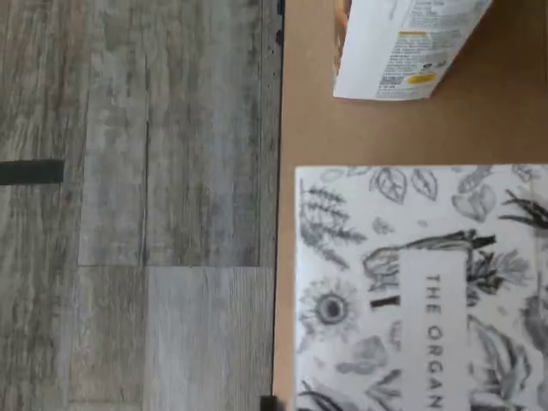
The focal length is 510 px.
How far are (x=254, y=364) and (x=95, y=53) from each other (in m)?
0.268

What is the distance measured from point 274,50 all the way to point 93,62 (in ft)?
0.464

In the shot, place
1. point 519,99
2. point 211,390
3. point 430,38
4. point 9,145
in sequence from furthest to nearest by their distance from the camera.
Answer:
point 9,145, point 211,390, point 519,99, point 430,38

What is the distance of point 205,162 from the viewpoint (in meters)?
0.392

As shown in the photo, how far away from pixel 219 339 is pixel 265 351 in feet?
0.111

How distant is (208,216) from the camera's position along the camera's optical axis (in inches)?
15.18

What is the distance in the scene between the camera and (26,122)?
40.2 centimetres

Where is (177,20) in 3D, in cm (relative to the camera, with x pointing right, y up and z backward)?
(-8.2, 15.2, -40.9)

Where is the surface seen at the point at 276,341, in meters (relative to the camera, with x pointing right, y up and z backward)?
(-0.003, -0.074, -0.301)

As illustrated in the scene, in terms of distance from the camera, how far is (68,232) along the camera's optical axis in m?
0.387

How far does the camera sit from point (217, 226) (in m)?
0.384

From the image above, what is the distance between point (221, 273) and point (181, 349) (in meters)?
0.061

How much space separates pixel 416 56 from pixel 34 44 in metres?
0.311

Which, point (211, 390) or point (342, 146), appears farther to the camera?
point (211, 390)

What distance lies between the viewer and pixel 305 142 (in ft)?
1.034

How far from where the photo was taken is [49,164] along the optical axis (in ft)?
1.297

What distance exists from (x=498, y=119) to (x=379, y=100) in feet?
0.235

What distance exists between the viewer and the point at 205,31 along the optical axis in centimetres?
40.7

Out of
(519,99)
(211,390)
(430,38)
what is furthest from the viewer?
(211,390)

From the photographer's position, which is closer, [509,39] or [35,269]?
[509,39]

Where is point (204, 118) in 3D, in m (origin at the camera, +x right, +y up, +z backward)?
(-0.059, 0.074, -0.397)

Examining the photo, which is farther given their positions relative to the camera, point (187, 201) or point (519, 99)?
point (187, 201)

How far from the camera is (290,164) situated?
314 mm
